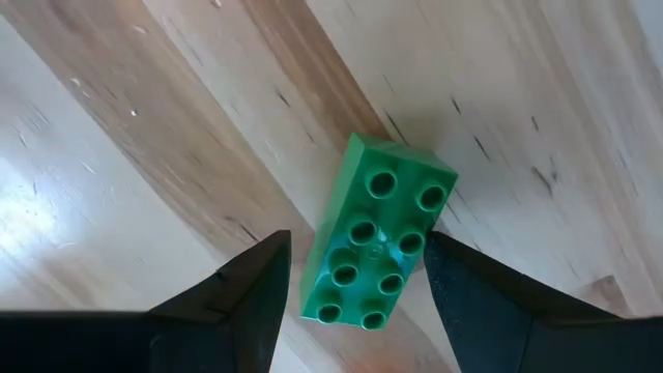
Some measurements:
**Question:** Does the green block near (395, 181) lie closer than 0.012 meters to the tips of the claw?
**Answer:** no

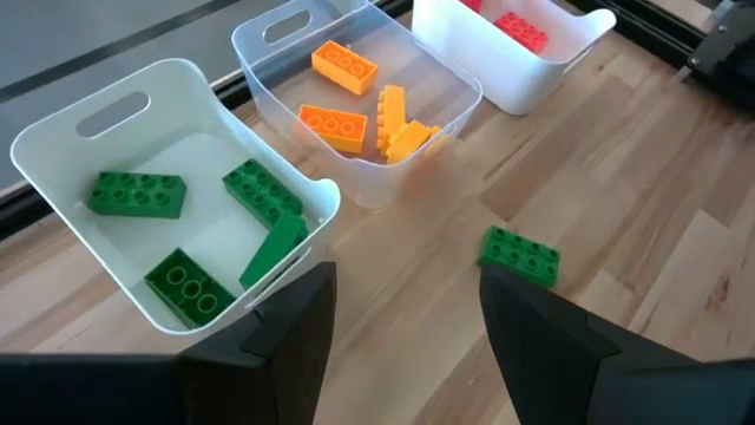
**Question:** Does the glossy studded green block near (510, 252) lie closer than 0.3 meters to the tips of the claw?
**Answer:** yes

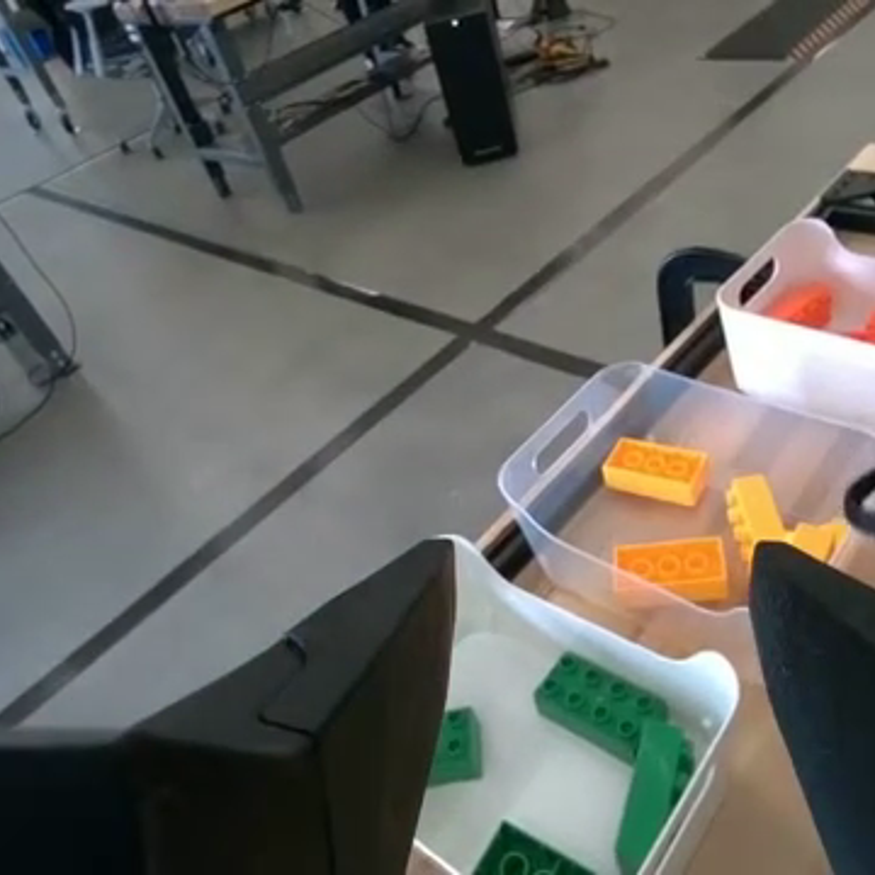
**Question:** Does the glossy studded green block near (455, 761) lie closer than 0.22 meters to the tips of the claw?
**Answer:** no

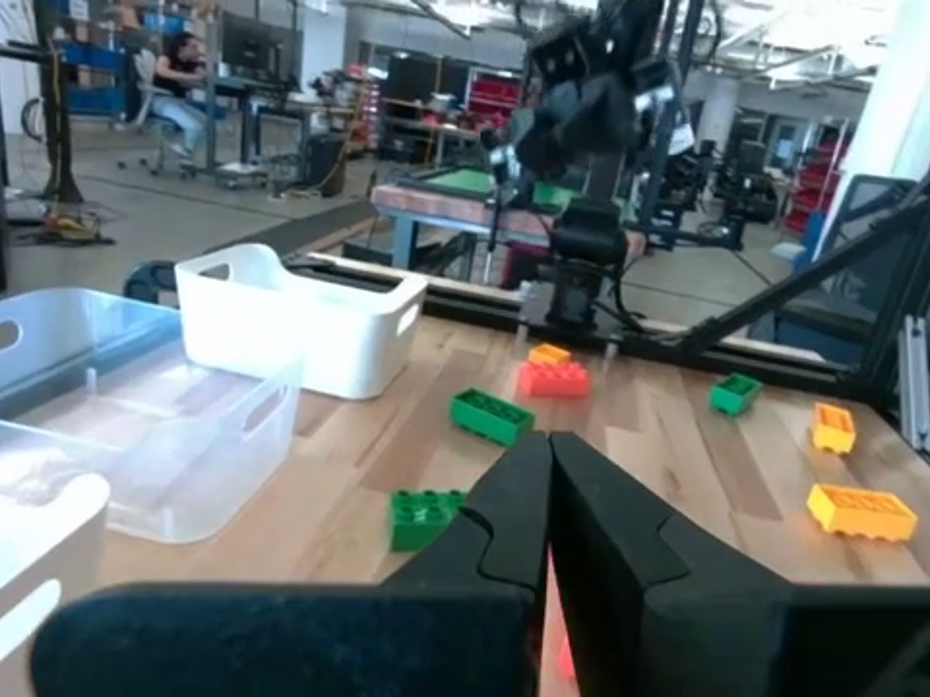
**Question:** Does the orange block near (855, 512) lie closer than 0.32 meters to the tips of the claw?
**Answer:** no

